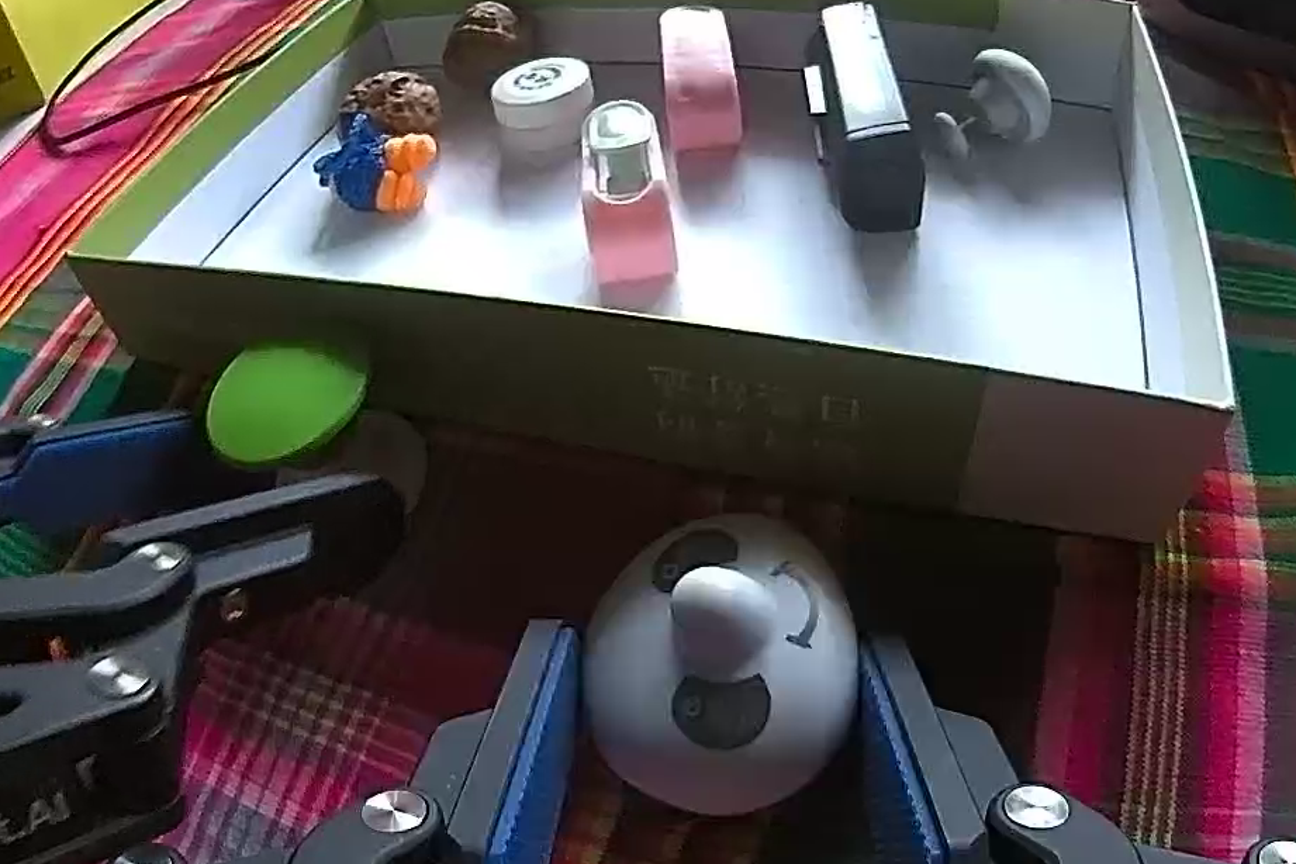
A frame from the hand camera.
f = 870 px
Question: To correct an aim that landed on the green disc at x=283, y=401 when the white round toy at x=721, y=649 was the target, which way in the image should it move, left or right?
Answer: Right

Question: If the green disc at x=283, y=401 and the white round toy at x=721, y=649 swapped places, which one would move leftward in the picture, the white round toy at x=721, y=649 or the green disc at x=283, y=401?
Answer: The white round toy

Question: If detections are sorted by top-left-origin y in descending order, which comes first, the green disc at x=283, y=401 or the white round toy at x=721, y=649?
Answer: The white round toy

